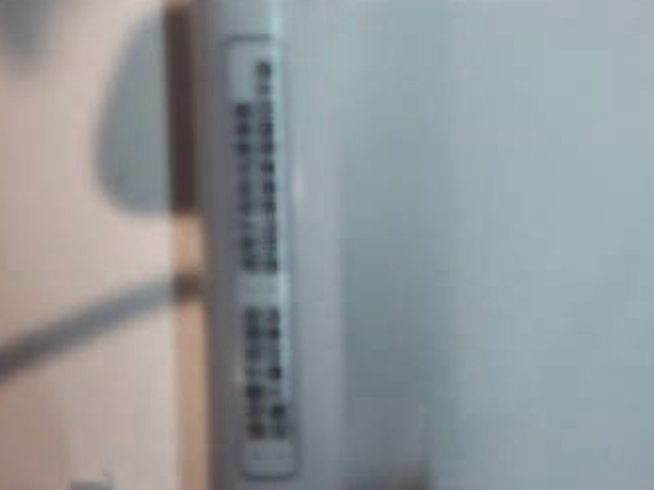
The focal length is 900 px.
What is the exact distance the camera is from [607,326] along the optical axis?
10.1cm

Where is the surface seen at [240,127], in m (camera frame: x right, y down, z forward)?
(-0.008, -0.011, 0.087)

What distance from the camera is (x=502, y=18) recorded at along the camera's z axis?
0.322 ft

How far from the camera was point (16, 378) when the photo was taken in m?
0.107

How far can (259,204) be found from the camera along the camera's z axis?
88mm

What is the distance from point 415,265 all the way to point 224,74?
1.25 inches

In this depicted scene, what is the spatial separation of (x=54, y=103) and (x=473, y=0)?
49 millimetres

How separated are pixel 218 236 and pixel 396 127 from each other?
0.025 m

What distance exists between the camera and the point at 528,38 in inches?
3.87

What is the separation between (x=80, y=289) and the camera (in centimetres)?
10.5

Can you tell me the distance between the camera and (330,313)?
0.092 m

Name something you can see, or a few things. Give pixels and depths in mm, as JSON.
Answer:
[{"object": "barrel", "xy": [269, 295], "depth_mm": 89}]

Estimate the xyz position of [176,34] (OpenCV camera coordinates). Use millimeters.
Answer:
(-17, -24, 99)

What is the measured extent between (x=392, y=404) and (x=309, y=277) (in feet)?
0.074

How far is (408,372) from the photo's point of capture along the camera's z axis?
0.103 metres
